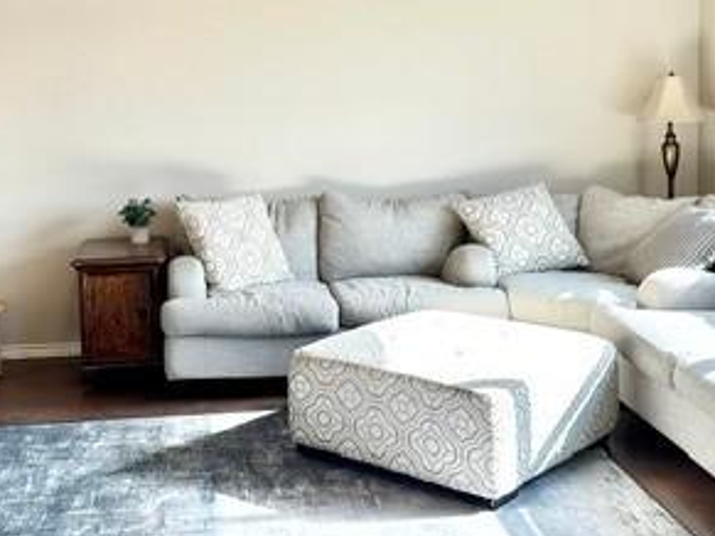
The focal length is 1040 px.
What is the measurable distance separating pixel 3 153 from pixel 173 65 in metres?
1.01

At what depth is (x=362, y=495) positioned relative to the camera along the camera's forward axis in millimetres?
3706

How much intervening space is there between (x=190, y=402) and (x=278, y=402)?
16.0 inches

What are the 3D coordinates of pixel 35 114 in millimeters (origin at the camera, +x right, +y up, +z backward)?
(-1711, 813, -5403)

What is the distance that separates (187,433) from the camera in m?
4.30

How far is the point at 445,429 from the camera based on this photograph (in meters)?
3.62

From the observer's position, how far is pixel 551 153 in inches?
231

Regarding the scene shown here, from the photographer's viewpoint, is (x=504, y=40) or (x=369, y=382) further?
(x=504, y=40)

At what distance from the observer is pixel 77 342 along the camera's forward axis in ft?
18.4

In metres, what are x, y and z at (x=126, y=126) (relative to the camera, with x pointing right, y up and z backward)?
(-1.24, 0.76, -5.50)

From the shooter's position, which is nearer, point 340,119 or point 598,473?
point 598,473

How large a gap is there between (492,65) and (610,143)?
0.81 meters

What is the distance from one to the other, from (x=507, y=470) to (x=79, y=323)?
2.64 m

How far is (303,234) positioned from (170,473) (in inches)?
70.6

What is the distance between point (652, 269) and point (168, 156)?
254cm

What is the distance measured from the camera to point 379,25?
222 inches

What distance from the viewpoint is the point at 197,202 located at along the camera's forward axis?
5.16 m

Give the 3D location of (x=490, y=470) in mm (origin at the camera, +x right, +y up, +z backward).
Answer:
(433, -660, -3559)

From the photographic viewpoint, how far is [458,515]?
11.7ft

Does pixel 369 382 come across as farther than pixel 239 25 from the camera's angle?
No

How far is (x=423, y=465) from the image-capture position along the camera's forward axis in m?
3.70
